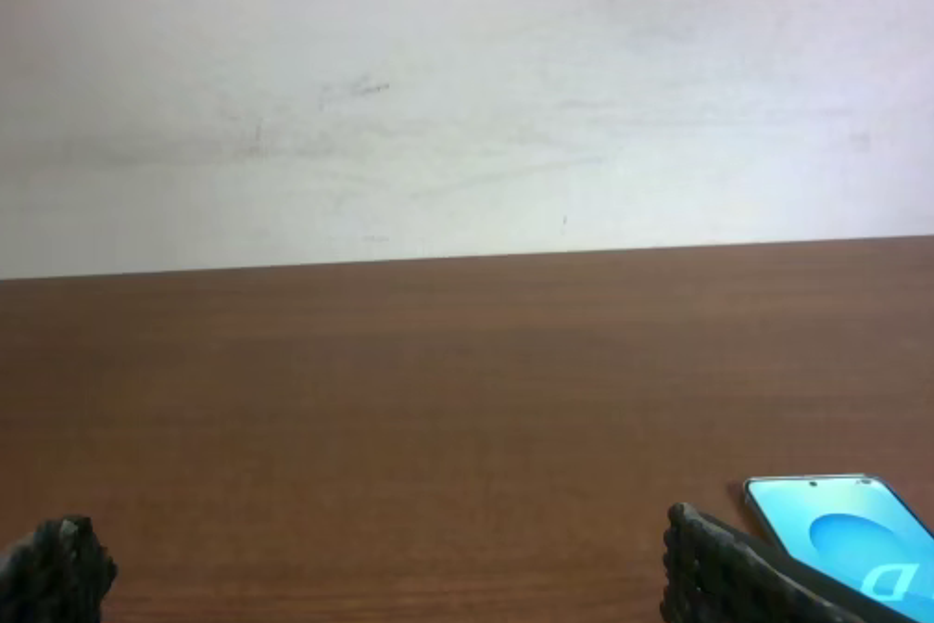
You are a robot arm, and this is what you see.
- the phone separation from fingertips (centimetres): 30.3
